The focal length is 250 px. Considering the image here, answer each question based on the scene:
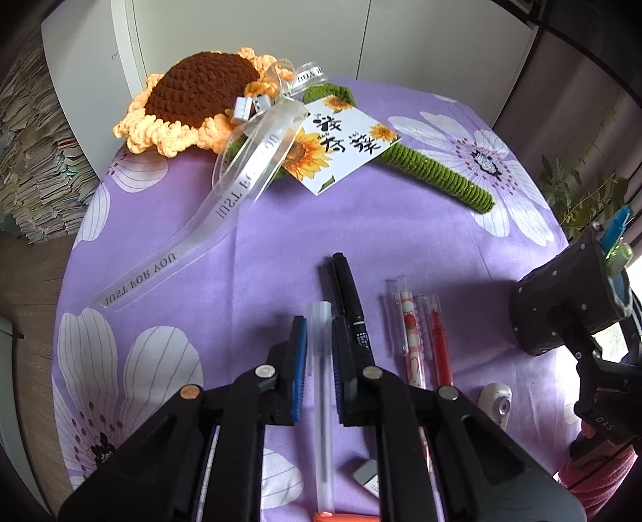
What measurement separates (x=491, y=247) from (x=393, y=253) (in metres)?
0.10

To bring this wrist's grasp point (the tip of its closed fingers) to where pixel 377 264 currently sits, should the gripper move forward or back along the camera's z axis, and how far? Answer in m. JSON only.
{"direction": "forward", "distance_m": 0.034}

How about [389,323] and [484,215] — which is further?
[484,215]

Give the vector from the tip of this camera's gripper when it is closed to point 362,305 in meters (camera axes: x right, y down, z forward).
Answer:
(0.025, -0.008, 0.020)

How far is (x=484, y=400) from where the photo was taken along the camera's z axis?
115mm

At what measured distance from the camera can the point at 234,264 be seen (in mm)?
156

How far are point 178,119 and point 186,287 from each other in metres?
0.16

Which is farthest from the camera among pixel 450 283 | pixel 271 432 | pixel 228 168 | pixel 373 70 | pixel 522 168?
pixel 373 70

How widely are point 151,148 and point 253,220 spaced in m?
0.18

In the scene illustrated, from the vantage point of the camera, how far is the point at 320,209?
0.18 metres

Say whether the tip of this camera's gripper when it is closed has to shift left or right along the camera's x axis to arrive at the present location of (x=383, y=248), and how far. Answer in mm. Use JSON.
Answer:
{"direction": "right", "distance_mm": 44}

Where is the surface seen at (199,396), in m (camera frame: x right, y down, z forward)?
(-0.040, 0.044, 0.065)

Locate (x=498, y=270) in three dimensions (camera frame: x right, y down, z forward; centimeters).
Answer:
(15.2, 0.7, 17.3)

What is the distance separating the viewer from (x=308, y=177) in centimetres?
16.4

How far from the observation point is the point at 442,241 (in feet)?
0.59

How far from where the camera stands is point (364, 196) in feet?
0.64

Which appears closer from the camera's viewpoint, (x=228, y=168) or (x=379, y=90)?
(x=228, y=168)

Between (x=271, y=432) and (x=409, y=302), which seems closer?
(x=271, y=432)

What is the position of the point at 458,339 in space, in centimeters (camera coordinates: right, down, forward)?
(9.2, 5.2, 14.3)

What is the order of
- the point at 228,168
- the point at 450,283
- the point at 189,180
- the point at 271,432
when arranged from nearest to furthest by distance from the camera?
the point at 271,432, the point at 228,168, the point at 450,283, the point at 189,180

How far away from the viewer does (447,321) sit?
14.9cm

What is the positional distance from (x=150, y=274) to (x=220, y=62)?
21.4 centimetres

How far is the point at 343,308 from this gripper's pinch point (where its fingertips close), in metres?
0.02

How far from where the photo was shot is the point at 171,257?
0.15m

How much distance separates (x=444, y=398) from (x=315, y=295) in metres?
0.10

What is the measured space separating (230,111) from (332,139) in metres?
0.10

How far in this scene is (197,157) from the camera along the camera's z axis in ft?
0.67
